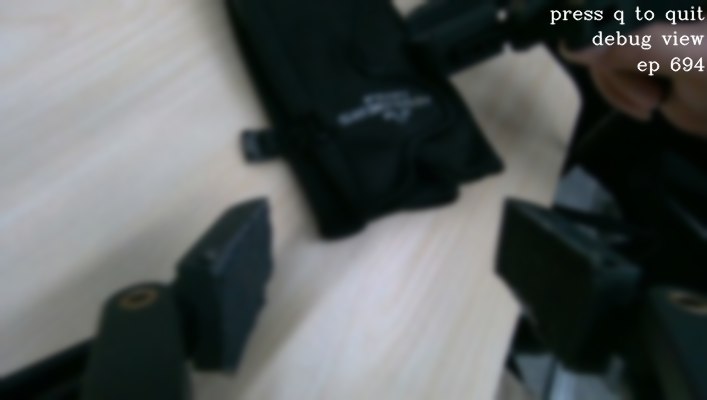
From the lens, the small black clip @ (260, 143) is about 14.8 centimeters away.
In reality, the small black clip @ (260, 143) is 1.3 centimeters wide.
